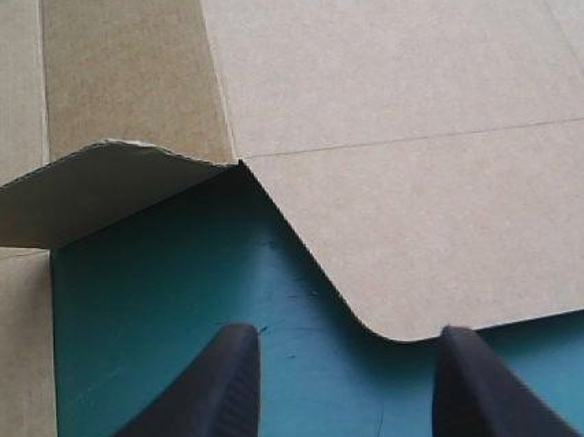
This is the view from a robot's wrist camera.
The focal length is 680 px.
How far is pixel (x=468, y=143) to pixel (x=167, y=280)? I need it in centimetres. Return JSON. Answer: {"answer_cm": 15.5}
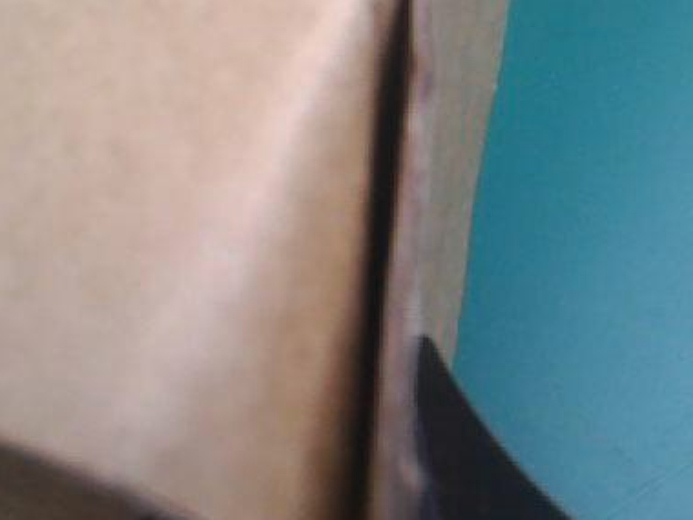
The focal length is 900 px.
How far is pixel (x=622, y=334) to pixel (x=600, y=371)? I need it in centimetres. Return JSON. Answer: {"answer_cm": 1.2}
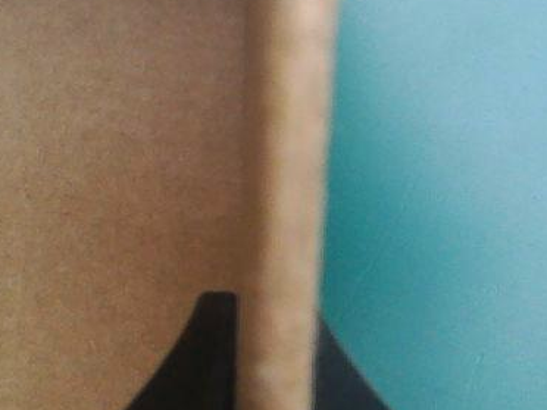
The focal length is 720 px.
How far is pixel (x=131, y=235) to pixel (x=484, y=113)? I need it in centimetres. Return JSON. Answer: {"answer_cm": 12.2}
